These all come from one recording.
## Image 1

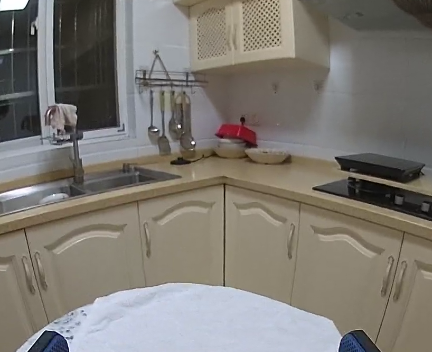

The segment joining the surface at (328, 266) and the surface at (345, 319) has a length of 0.209 m.
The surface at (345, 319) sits 1.025 m from the camera.
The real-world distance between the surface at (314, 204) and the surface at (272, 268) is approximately 0.354 m.
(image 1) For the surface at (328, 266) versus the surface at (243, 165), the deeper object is the surface at (243, 165).
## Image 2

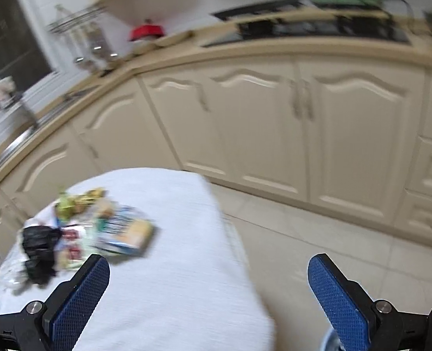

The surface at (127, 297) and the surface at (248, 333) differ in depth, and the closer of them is the surface at (248, 333).
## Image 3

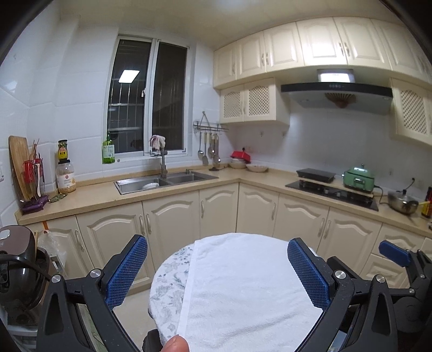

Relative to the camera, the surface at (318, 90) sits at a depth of 1.013 m.
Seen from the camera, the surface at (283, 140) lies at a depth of 1.810 m.
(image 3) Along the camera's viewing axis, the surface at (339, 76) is 0.871 m out.
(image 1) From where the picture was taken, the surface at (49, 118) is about 1.282 m away.
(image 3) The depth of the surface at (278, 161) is 1.912 m.
